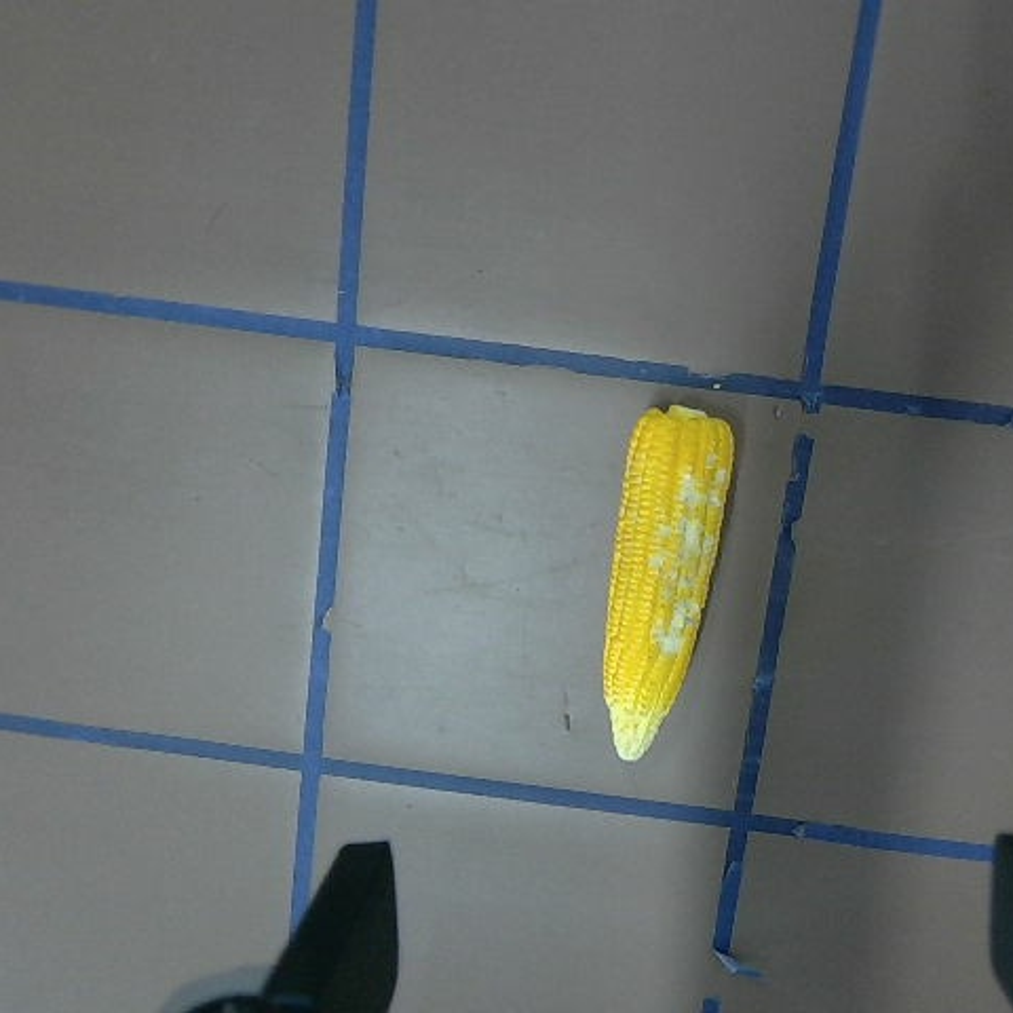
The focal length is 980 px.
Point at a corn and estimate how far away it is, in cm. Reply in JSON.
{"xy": [680, 454], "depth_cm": 46.1}
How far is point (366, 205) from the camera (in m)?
0.488
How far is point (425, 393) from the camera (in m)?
0.505
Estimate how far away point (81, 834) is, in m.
0.559
